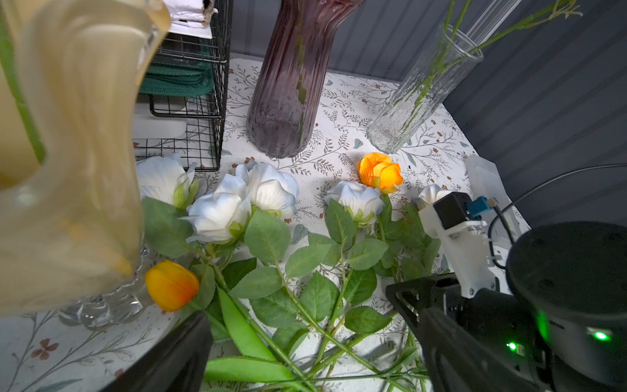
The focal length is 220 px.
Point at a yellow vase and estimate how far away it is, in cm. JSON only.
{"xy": [88, 44], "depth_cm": 6.3}
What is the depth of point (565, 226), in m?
0.134
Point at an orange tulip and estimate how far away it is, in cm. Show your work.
Pixel: (173, 285)
Edges: (155, 265), (187, 303)
Span in the image = √((187 − 155)² + (303 − 265)²) = 50 px
Real span ≈ 4.3 cm
Distance from the camera = focal length × real span / span in the image = 220 × 4.3 / 50 = 18.9 cm
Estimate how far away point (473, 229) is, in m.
0.203
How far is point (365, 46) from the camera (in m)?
0.539
